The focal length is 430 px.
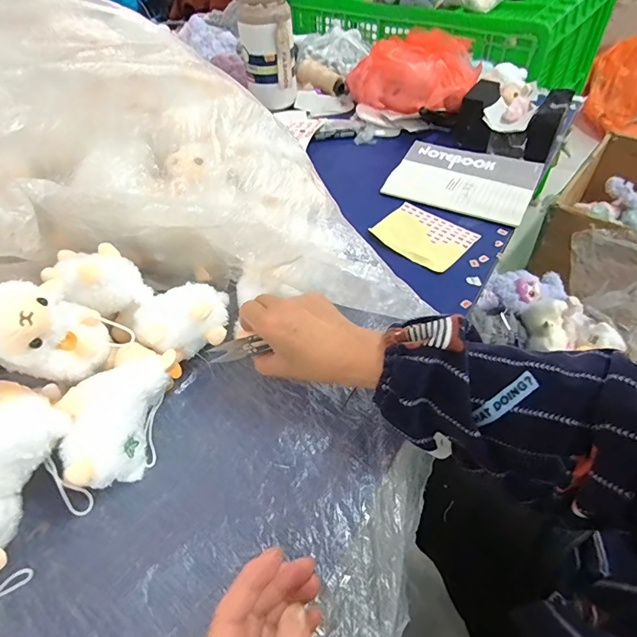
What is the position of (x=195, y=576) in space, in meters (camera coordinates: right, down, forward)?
(-0.090, 0.189, 0.313)

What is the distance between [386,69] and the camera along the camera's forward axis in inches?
28.09

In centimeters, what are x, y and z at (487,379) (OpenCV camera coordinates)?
(12.7, 4.6, 32.1)

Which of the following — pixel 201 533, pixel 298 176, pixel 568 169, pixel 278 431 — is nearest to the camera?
pixel 201 533

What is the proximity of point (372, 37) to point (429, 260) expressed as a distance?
744mm

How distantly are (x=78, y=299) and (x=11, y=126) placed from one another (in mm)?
145

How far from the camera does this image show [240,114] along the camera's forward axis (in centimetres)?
44.4

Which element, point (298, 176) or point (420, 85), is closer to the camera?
point (298, 176)

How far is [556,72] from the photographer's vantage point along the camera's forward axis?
1004mm

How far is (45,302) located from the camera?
0.304 m

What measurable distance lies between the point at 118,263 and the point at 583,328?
0.808 meters

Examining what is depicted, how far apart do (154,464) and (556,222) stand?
1.084m

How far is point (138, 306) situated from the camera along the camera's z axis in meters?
0.412

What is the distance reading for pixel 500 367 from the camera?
32.2cm

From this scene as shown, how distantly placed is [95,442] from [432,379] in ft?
0.879

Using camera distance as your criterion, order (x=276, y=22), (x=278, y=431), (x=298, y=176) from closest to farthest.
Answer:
1. (x=278, y=431)
2. (x=298, y=176)
3. (x=276, y=22)

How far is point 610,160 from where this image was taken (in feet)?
4.039

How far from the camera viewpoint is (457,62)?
745mm

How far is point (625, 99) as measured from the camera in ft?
5.878

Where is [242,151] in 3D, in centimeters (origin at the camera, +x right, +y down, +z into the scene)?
(-7.8, -17.0, 43.6)

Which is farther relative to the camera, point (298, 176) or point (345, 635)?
point (298, 176)

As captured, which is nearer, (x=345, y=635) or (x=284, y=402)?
(x=345, y=635)

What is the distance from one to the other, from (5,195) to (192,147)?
17.0 cm
